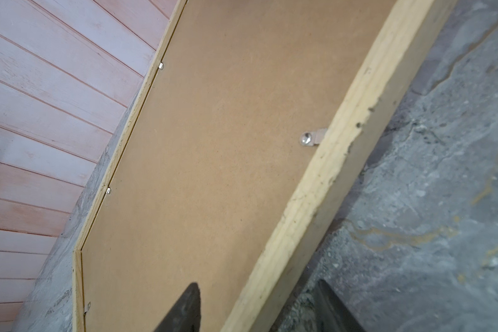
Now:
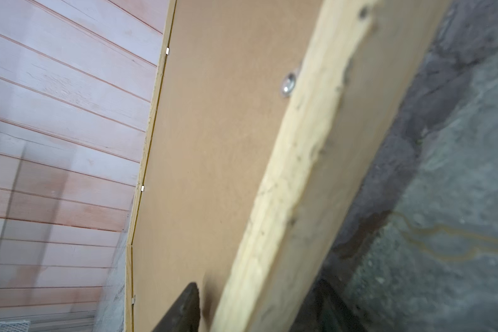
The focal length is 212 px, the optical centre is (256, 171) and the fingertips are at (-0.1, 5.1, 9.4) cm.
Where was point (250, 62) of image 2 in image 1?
[274, 114]
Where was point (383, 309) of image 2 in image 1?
[337, 284]
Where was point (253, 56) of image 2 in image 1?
[276, 112]
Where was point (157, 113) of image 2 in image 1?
[138, 119]
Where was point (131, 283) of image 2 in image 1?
[81, 291]
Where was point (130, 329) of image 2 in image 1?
out of view
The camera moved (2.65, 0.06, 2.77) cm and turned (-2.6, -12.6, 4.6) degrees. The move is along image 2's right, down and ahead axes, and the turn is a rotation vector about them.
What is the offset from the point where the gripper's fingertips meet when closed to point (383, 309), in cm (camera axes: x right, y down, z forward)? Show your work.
In image 1: (337, 284)
Lens distortion: small
With the camera's turn undone = (337, 284) rotated by (2.6, 12.6, -4.6) degrees = (403, 275)
Shift in y = 275 - 309 = -34 px
Pixels from centre = 275 - 171 = 104 px
Depth = (focal length × move down - pixels from centre × move ahead) / shift = (212 × 0.06 - 104 × 2.77) / (-34) = (12.72 - 288.08) / (-34) = -275.36 / (-34) = 8.1 cm
Right of the camera ≈ 4.9 cm
Down from the camera ≈ 4.9 cm
Offset = (right, down, depth) - fingertips = (4.9, 4.9, 8.1) - (-0.1, 5.1, 9.4) = (5.0, -0.2, -1.3) cm
Is that point where the fingertips would close? maybe
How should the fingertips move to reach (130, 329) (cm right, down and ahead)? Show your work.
In image 1: out of view, so can't triangulate
Depth by eye ≈ 22.5 cm
Right of the camera ≈ -13.4 cm
Down from the camera ≈ 15.7 cm
Offset = (right, down, depth) - fingertips = (-13.4, 15.7, 22.5) - (-0.1, 5.1, 9.4) = (-13.3, 10.6, 13.1) cm
Is that point where the fingertips would close? no
